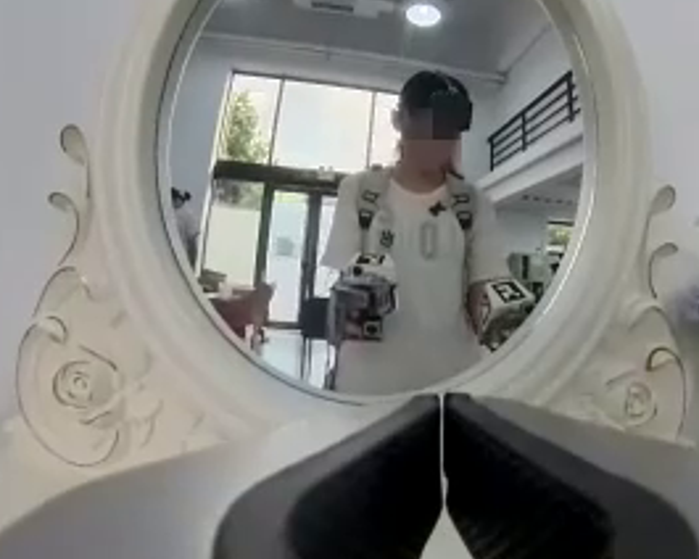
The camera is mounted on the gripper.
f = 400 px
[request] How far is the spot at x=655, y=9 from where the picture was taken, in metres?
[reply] 0.339 m
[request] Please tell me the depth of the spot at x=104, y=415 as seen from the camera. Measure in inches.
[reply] 13.1 in
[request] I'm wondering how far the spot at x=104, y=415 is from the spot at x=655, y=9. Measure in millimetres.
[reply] 759 mm
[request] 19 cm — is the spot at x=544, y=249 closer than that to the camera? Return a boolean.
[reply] false
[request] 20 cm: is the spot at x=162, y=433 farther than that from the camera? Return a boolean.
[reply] true
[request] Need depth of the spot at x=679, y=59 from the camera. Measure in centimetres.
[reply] 34.3 cm
